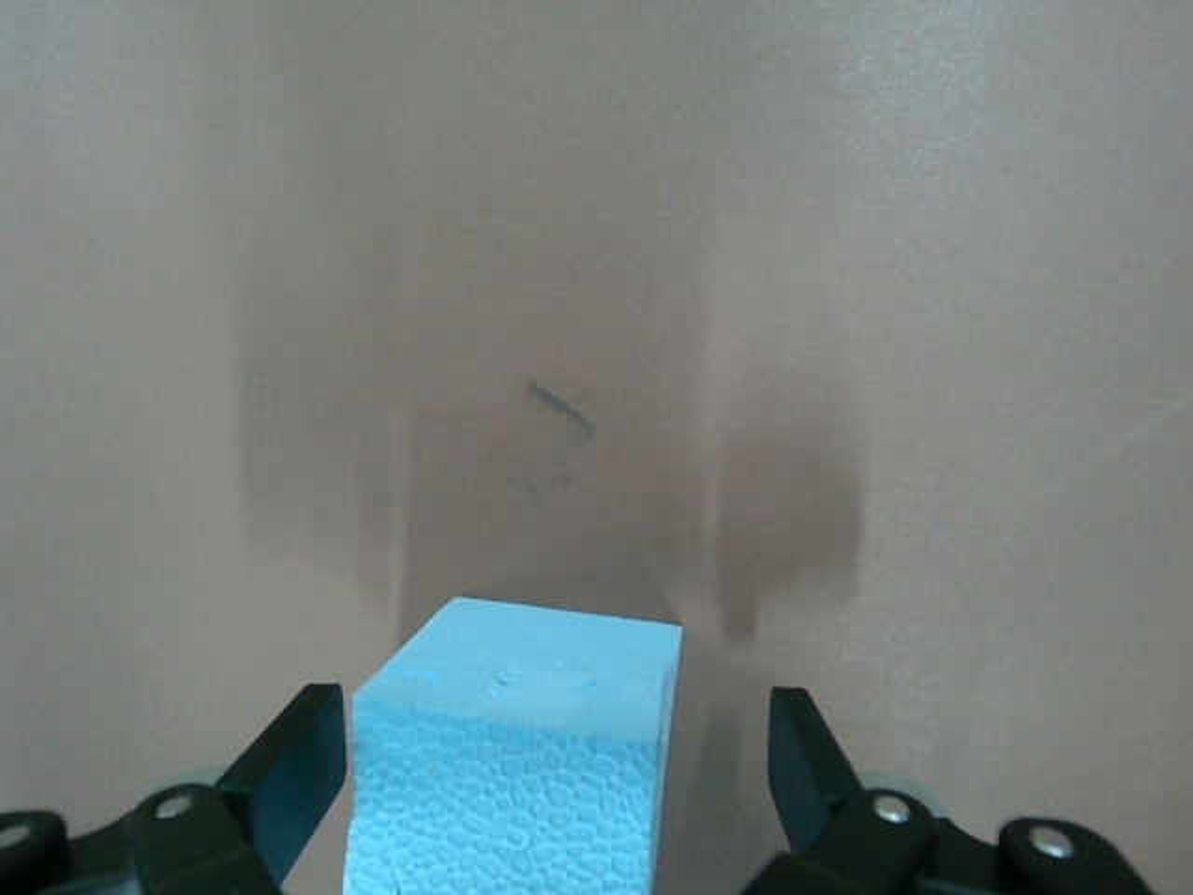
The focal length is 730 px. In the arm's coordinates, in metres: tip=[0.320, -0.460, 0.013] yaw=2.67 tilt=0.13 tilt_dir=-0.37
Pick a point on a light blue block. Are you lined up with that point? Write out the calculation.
Light blue block: pixel (511, 731)
Where the gripper would land: (557, 728)
Gap right in the picture ≈ 0.000 m
Gap up in the picture ≈ 0.018 m
Picture right, in the arm's axes = (cos(yaw), sin(yaw)) = (cos(2.67), sin(2.67)) = (-0.891, 0.454)
Picture up, in the arm's axes = (-sin(yaw), cos(yaw)) = (-0.454, -0.891)
Move = gap right * picture right + gap up * picture up = 0.000 * (-0.891, 0.454) + 0.018 * (-0.454, -0.891) = (-0.008, -0.016) m
New position = tip + move = (0.320, -0.460) + (-0.008, -0.016) = (0.312, -0.476) m
Length of the move = sqrt((-0.008)^2 + (-0.016)^2) = 0.018 m
Lined up (within 0.02 m)? 0.018 < 0.02, so yes
